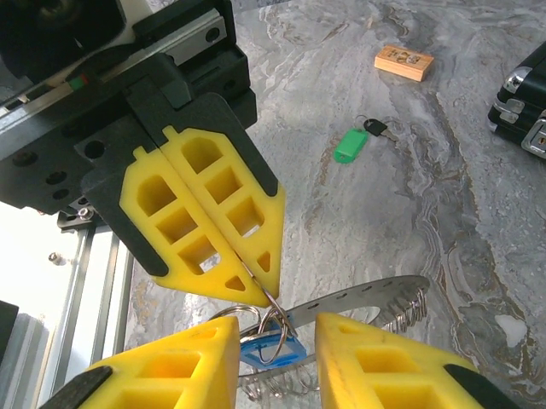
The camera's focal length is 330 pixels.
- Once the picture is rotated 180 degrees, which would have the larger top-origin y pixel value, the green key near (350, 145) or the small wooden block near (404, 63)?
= the small wooden block
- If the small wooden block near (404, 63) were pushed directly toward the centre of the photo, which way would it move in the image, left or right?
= left
